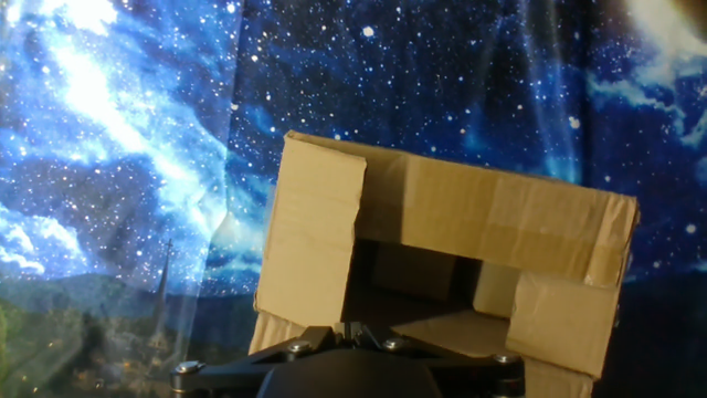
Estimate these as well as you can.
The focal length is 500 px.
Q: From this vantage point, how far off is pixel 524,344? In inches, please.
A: 12 inches.
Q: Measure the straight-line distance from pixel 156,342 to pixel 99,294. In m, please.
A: 0.06 metres.
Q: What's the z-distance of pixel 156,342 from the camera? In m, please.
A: 0.45 metres.
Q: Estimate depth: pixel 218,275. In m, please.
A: 0.44 metres.
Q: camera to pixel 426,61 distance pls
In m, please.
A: 0.41 metres.
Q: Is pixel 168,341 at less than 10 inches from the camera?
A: No.
